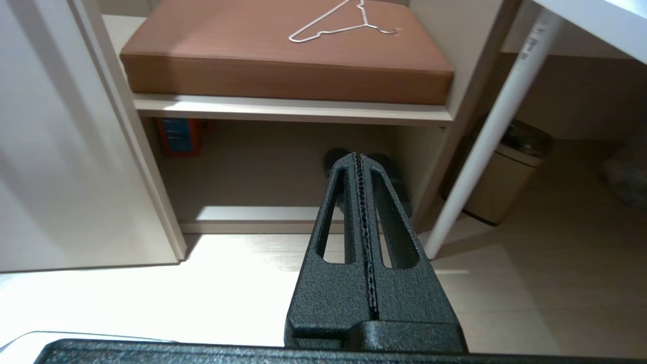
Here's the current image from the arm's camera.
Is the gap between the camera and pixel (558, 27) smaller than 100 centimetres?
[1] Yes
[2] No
1
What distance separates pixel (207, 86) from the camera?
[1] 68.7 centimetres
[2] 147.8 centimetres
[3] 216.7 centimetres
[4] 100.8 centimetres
1
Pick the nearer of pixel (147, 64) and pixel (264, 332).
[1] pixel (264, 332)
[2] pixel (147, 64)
2
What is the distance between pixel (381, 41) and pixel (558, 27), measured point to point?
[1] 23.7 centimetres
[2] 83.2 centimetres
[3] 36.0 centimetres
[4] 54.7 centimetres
3
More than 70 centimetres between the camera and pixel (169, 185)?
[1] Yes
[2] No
1
